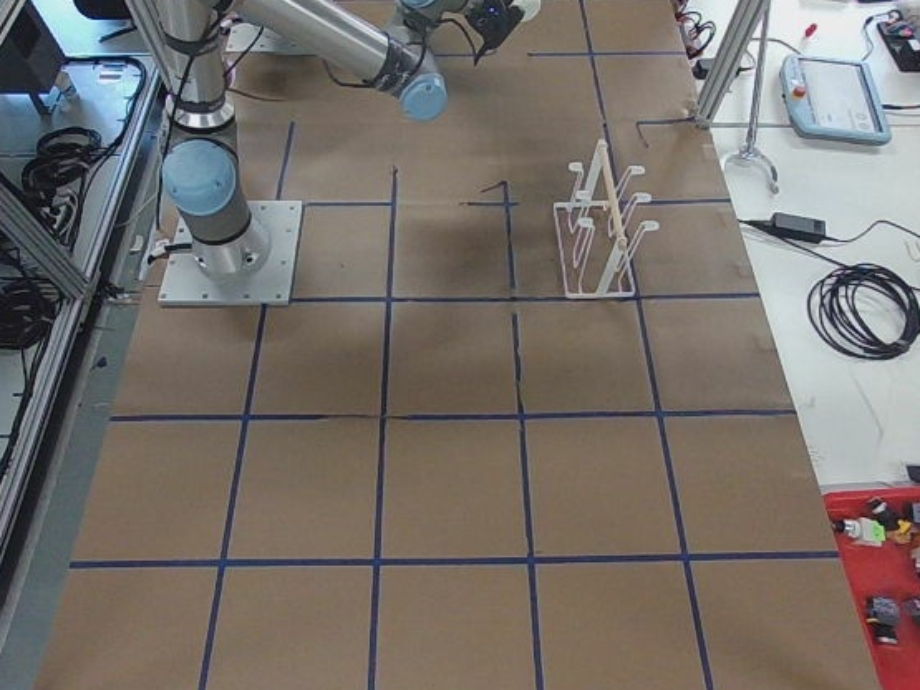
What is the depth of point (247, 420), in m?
1.060
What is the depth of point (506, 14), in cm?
103.1
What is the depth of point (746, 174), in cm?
142.9
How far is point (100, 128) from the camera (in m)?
2.328
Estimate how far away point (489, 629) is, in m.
0.896
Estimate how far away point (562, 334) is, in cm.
114.2
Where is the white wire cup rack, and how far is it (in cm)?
(594, 266), 120.2 cm
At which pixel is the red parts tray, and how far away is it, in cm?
(909, 554), 100.2 cm
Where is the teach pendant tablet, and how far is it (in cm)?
(831, 97), 152.0 cm
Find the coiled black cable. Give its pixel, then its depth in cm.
(871, 312), 123.8 cm
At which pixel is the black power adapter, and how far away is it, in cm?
(801, 228), 133.8 cm
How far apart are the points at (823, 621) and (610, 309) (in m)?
0.587
